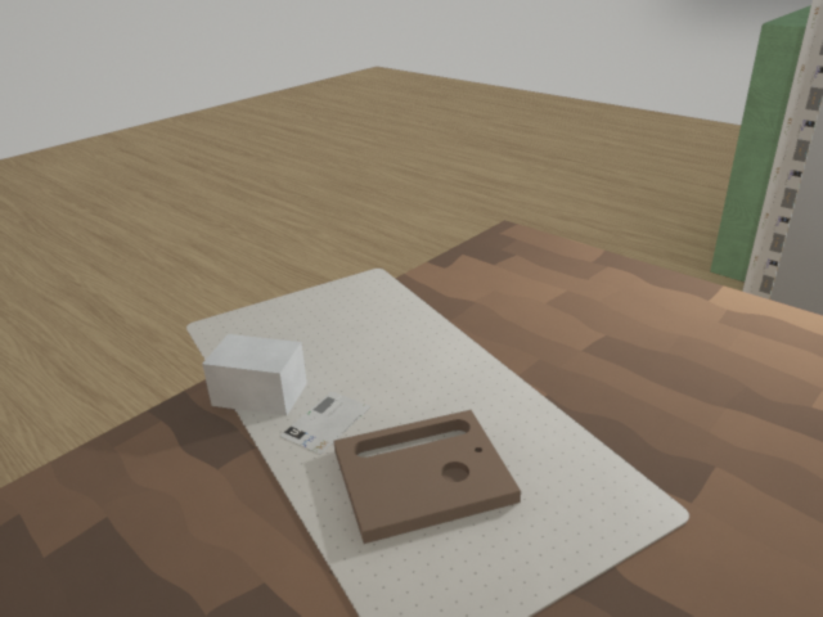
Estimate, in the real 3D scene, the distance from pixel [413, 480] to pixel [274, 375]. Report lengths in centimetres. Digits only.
19
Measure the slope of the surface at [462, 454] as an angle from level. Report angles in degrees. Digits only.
0
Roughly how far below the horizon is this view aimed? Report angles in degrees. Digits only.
31
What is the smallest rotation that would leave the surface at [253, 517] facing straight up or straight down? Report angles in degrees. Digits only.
0
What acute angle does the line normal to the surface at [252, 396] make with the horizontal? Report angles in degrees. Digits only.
0
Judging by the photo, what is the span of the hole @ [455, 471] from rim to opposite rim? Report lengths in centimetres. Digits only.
3
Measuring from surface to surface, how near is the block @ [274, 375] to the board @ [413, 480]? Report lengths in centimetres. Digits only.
8
